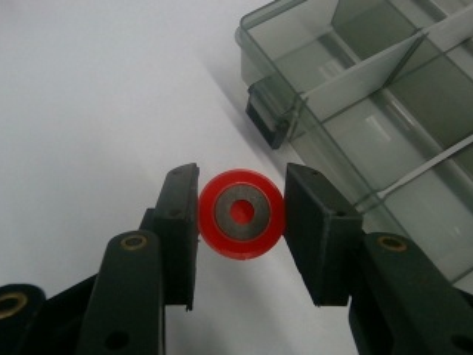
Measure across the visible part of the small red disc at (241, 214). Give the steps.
True size ~ 2.5 cm
Endpoints: (241, 169), (241, 259)
Size in the image = 259 - 169 = 90 px
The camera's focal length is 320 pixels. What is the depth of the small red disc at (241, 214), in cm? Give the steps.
Distance = focal length * true size / size in the image = 320 * 2.5 / 90 = 8.9 cm
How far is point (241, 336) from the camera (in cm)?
14.1
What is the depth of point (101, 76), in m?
0.191
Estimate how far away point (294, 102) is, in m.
0.133
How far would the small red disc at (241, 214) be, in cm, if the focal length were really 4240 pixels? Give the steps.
Distance = focal length * true size / size in the image = 4240 * 2.5 / 90 = 117.8 cm
